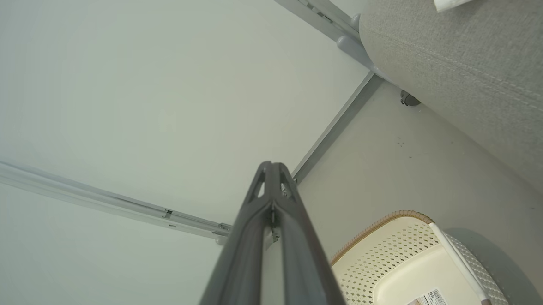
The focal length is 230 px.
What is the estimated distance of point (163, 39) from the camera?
25.79 inches

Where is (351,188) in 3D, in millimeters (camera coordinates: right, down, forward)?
(262, 118, 748)

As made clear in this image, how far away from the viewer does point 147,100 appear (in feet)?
2.464

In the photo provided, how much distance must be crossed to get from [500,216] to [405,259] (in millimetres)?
188

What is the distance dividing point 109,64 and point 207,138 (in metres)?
0.387

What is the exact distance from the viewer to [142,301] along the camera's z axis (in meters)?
0.776

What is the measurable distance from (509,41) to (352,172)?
0.622 meters

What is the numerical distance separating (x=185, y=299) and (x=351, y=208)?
66.1cm

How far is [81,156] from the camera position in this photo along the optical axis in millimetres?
844

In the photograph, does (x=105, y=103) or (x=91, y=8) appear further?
(x=105, y=103)

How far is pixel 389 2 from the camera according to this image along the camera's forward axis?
0.335 metres

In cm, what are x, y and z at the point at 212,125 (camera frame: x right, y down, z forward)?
(-21.7, -10.0, 82.6)

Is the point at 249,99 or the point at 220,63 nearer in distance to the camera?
the point at 220,63

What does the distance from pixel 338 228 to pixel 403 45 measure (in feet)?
1.910

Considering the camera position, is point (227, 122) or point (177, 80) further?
point (227, 122)

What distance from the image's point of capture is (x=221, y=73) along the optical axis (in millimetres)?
727

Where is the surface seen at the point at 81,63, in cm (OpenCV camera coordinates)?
(-59.1, -27.5, 66.1)

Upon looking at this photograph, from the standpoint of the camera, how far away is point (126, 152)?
0.856 metres

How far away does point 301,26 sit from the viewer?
67.0 centimetres

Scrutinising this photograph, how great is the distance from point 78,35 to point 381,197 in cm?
98.8

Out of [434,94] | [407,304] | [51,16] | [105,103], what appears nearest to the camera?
[434,94]

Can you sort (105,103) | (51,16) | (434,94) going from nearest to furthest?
1. (434,94)
2. (51,16)
3. (105,103)

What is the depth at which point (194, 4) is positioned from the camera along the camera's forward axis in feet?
2.015
